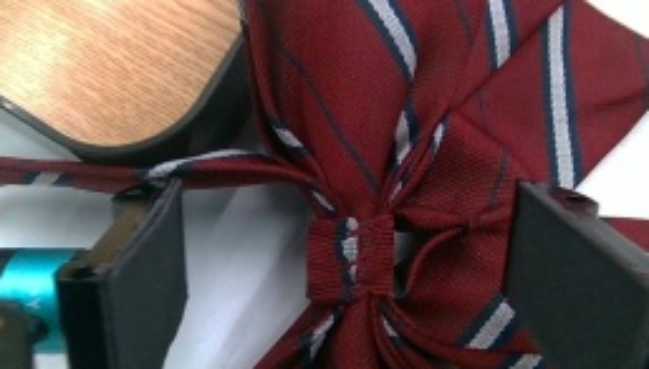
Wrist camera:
The black wood-bottomed tray seen at (29, 8) — depth?
A: 21.3 centimetres B: 12.6 centimetres
=> B
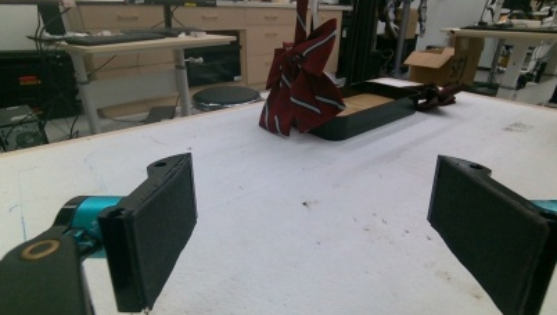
The spot at (225, 53) — depth?
A: 272.4 centimetres B: 983.6 centimetres C: 517.6 centimetres
=> A
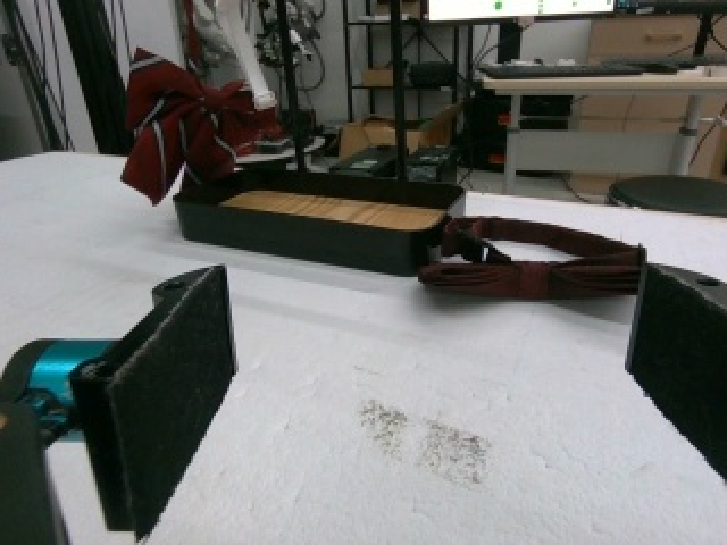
The spot at (78, 135) — depth?
A: 305.6 centimetres B: 150.8 centimetres
=> B
